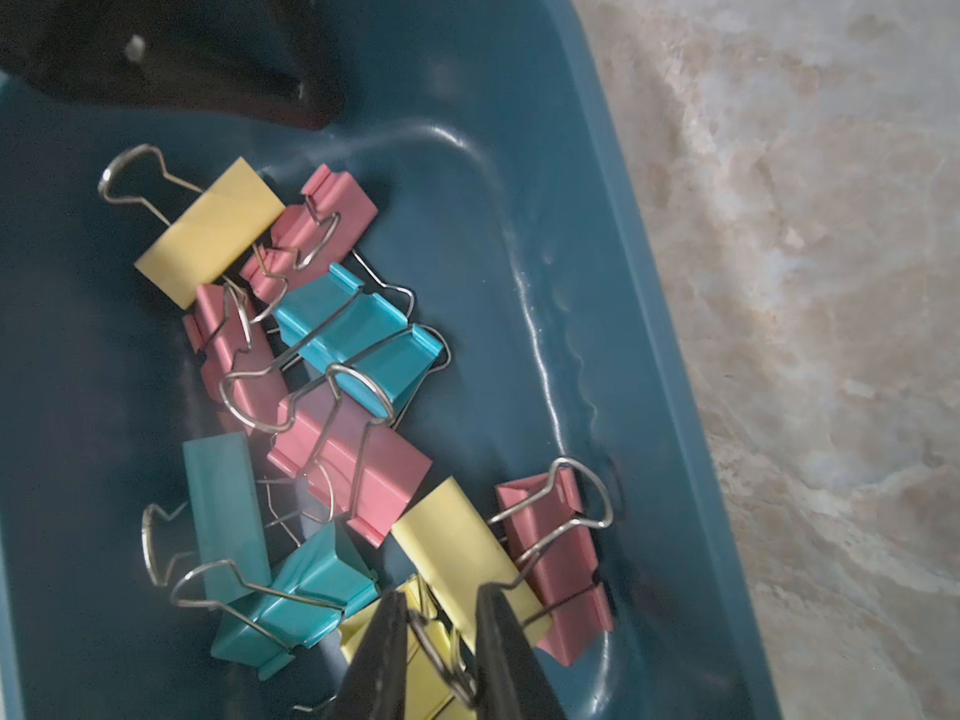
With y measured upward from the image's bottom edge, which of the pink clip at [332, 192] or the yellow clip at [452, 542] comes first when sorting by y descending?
The pink clip.
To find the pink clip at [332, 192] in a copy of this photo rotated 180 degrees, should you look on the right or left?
Right.
